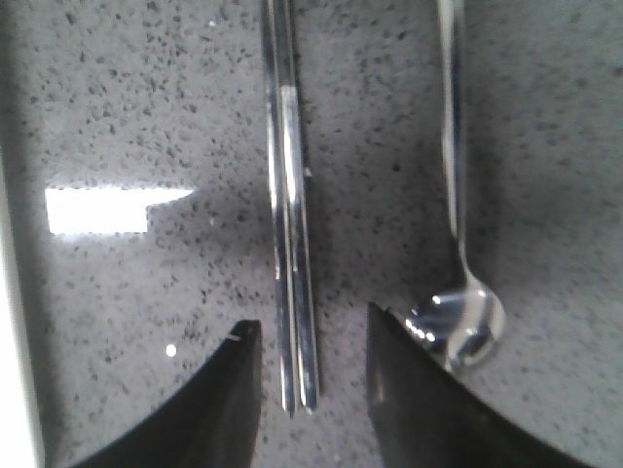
sideways alignment to the shiny silver utensil near column 286, row 165: left by 1.1 centimetres
the shiny silver utensil near column 286, row 165 height off gripper centerline, wrist view: up by 3.3 centimetres
